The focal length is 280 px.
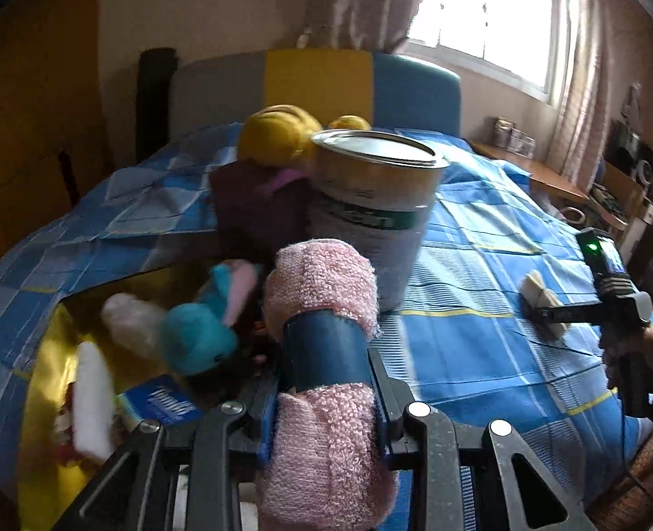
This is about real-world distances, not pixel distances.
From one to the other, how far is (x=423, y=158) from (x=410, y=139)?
6.5 cm

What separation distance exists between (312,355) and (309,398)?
0.02 meters

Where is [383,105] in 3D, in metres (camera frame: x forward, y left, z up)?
(0.852, -0.199, 0.565)

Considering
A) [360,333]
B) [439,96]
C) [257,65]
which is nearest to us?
[360,333]

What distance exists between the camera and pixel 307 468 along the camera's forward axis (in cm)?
6.3

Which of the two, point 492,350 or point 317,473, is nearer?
point 317,473

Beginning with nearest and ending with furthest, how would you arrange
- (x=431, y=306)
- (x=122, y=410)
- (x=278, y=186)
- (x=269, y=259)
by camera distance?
(x=122, y=410) → (x=278, y=186) → (x=269, y=259) → (x=431, y=306)

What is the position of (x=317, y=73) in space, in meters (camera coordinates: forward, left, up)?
(0.796, 0.029, 0.666)

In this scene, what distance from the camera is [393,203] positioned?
21.2 cm

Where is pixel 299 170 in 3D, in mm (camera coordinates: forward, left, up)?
(274, 28, 98)

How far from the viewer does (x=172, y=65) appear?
78.4 centimetres

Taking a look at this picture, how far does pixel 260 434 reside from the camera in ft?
0.22

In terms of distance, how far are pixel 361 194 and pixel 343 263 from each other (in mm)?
105

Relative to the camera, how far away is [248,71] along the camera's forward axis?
77.3 cm

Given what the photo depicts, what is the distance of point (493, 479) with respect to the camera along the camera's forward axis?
0.05m

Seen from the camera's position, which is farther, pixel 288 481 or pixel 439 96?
pixel 439 96

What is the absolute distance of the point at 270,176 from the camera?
26.2 cm

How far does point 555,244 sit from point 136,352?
2.445ft

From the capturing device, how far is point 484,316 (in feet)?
0.97

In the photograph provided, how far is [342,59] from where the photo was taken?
2.571 feet

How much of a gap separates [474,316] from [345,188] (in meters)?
0.22

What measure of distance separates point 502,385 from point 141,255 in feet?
1.61
